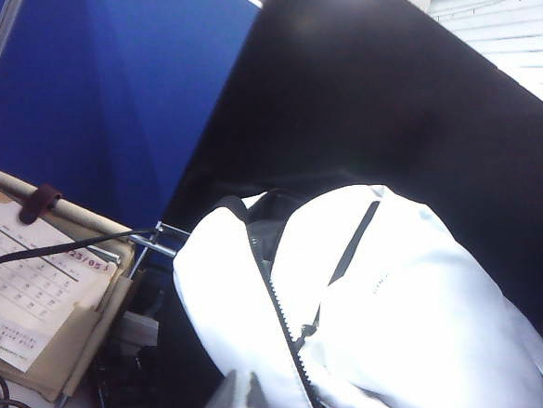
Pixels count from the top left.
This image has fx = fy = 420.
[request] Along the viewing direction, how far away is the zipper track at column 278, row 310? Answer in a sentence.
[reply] I'd say 12.2 in.
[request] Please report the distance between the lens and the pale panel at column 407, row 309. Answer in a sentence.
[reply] The pale panel at column 407, row 309 sits about 14.2 in away.
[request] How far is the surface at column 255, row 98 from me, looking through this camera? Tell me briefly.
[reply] Around 18.5 in.
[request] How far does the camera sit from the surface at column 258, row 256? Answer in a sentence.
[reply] I'd estimate 13.4 in.
